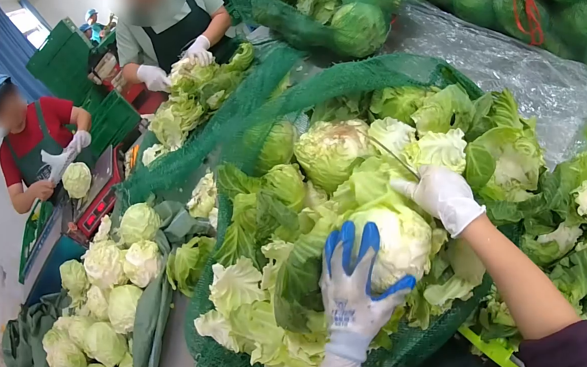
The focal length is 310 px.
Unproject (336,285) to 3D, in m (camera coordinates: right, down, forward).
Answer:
(0.051, 0.129, 0.375)

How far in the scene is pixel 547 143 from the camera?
0.47 m

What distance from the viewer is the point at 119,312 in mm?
630

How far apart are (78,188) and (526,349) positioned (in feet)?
4.55

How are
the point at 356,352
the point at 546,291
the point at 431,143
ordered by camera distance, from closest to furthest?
the point at 546,291 → the point at 356,352 → the point at 431,143

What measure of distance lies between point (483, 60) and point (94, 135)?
102.12 inches

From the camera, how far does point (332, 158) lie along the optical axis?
51.9 cm

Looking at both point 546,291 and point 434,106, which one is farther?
point 434,106

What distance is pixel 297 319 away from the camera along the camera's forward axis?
0.43m

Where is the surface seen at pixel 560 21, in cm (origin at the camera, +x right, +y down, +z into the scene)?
(65.3, -43.3, 48.7)

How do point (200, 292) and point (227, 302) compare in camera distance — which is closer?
point (227, 302)

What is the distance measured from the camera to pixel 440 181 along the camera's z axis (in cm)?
38.9

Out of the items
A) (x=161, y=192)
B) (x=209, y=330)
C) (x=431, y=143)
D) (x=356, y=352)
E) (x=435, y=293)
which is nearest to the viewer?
(x=356, y=352)

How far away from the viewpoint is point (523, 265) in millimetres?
281

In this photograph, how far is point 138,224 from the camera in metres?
0.76

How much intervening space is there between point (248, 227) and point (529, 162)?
1.805 feet

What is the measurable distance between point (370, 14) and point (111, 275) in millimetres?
934

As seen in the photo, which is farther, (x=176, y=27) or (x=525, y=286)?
(x=176, y=27)

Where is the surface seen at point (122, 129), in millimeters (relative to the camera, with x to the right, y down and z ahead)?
(-1316, -402, 2082)

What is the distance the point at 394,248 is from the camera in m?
0.37

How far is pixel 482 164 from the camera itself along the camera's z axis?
404mm

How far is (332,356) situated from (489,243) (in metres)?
0.25

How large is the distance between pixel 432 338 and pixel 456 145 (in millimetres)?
326
